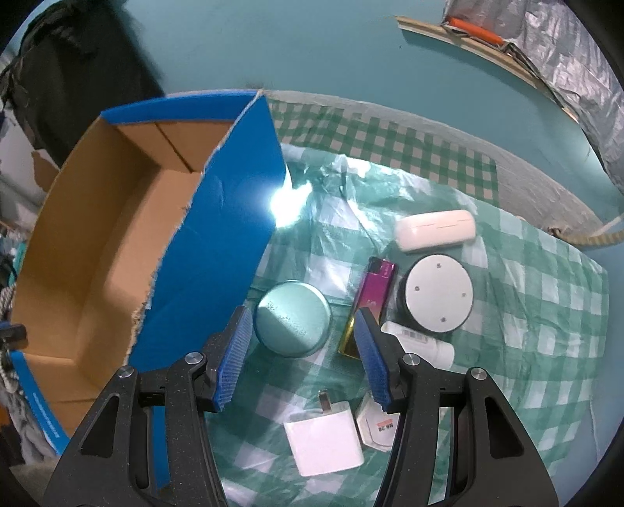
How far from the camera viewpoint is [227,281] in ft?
0.497

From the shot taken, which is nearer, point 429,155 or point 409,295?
point 409,295

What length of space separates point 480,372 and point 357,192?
183 mm

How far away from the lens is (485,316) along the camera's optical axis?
16.1cm

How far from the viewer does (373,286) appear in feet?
0.575

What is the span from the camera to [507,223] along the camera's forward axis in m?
0.183

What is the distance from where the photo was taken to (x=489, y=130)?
49.1 cm

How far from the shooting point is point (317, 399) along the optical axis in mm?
160

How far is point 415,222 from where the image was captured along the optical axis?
0.164 m

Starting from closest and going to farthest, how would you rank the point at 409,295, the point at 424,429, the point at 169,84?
1. the point at 424,429
2. the point at 409,295
3. the point at 169,84

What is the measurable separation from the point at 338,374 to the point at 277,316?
0.083 meters

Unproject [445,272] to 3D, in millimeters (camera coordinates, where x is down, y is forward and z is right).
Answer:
(15, 154, 105)

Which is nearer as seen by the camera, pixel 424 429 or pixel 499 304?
pixel 424 429

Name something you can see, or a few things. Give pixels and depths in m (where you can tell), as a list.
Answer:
- lighter [370,302]
- teal tin [292,317]: 0.122 m

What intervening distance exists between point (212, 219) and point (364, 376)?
0.153m

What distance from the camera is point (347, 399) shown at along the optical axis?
0.517ft

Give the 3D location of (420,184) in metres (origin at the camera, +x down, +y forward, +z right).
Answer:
(-0.066, 0.207, 0.115)

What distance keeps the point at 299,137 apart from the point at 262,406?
0.692 m
